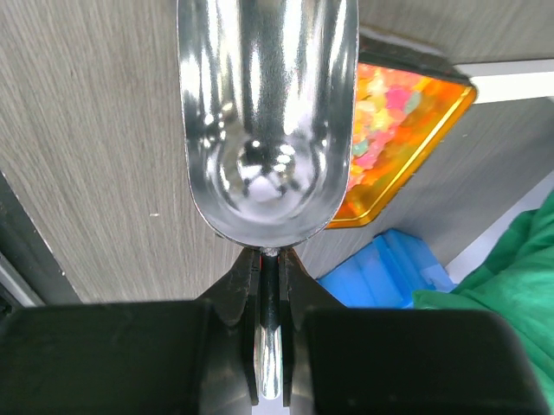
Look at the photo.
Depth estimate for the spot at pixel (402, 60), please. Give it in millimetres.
It's 211 millimetres away.
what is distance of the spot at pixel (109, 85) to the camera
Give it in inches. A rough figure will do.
Its depth is about 8 inches.
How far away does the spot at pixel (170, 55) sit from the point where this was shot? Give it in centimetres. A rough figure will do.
Approximately 21 centimetres.
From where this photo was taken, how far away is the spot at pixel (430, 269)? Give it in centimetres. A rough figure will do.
Approximately 51 centimetres.
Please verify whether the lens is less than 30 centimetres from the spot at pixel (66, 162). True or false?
True.
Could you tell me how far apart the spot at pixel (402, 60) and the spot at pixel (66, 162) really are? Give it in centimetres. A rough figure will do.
24 centimetres
